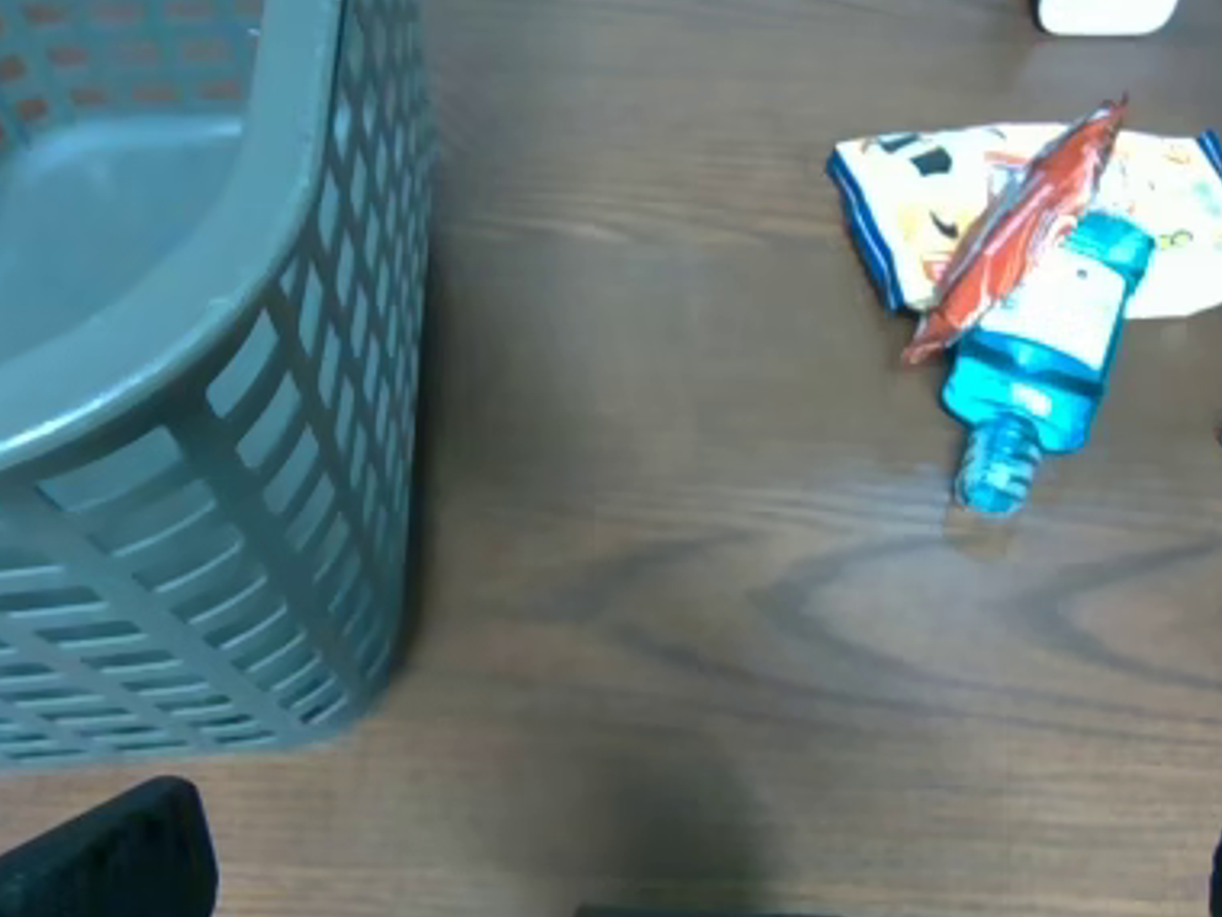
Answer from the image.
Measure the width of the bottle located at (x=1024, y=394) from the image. Best guess: 6.5 cm.
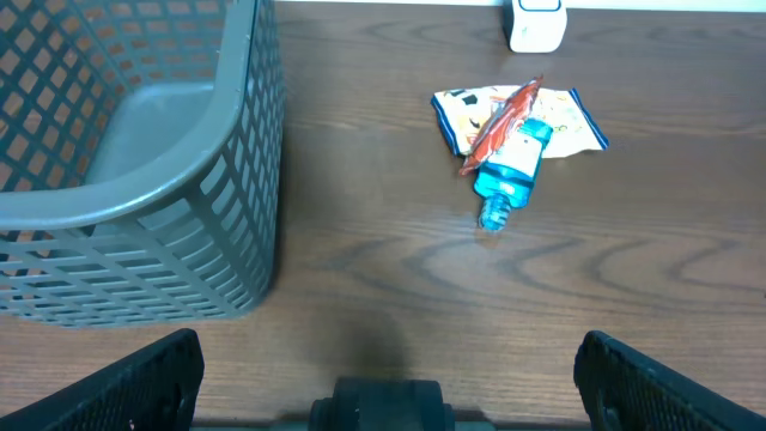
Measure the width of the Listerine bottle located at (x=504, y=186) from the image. Best guess: 6.7 cm.
